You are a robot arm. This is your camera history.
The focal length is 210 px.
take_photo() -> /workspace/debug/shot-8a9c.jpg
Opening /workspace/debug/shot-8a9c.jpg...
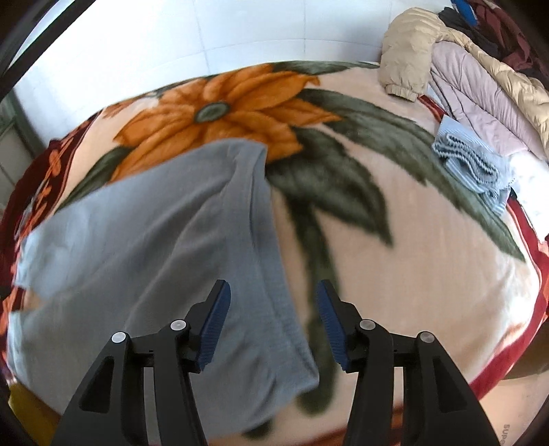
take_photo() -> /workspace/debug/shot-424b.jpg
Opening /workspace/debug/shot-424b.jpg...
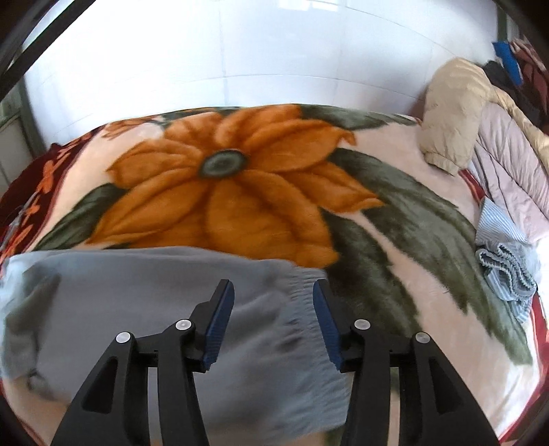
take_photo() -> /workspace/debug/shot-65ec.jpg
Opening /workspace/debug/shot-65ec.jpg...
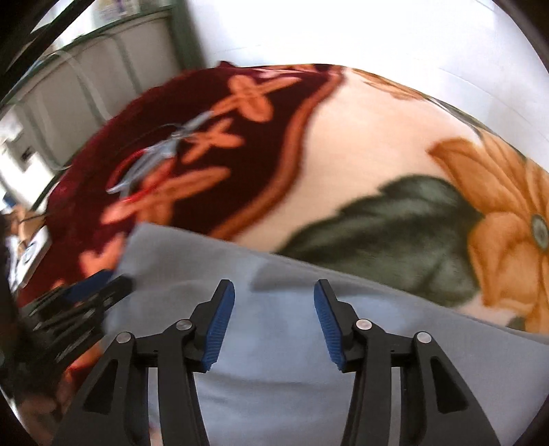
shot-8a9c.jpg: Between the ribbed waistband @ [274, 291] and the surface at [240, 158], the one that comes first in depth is the ribbed waistband @ [274, 291].
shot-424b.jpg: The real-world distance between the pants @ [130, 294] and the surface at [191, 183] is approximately 202 mm.
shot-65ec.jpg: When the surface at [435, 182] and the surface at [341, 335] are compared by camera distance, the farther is the surface at [435, 182].
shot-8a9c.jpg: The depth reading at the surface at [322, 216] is 195 mm.
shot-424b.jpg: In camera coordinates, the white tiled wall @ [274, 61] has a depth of 443 mm.
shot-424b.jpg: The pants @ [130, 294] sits 154 mm from the camera.
